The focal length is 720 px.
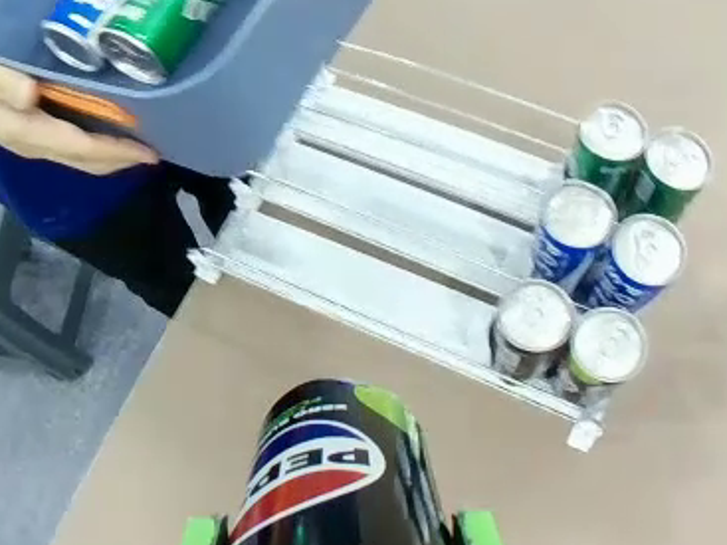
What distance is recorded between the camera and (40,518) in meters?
1.47

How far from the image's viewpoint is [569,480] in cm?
55.0

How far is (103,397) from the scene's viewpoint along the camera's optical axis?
5.150 ft

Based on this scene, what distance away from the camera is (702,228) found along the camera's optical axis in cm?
61.1

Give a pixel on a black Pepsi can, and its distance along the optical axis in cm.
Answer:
(331, 510), 13.1 cm

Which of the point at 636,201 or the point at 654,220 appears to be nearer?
the point at 654,220

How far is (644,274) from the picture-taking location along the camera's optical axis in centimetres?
45.8

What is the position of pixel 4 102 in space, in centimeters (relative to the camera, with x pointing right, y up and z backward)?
(-21.0, 10.4, -37.7)

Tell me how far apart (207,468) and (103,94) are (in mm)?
352

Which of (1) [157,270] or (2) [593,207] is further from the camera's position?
(1) [157,270]

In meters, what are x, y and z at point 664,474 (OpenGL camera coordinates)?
(0.252, -0.164, -0.541)

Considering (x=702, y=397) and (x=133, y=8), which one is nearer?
(x=133, y=8)

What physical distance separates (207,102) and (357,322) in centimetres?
29.5

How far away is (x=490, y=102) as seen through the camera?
2.230 ft

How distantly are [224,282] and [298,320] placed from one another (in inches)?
3.14

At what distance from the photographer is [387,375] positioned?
598mm

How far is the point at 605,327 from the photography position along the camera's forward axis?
18.30 inches

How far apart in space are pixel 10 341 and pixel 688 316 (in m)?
1.30
